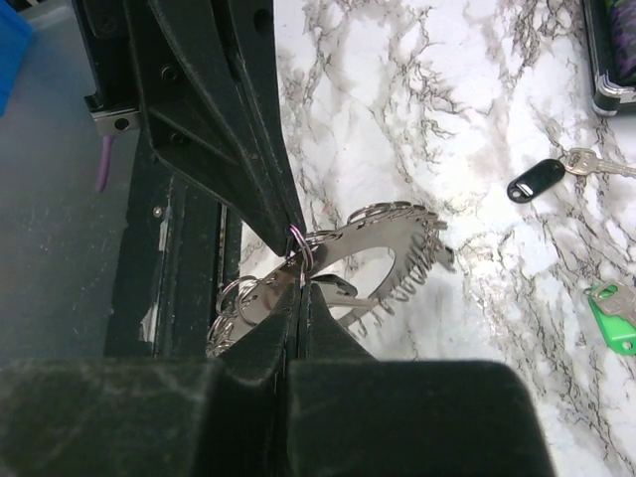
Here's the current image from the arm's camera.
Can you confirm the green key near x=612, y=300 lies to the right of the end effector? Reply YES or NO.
YES.
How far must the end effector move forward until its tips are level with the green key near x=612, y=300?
Looks like 2.3 inches.
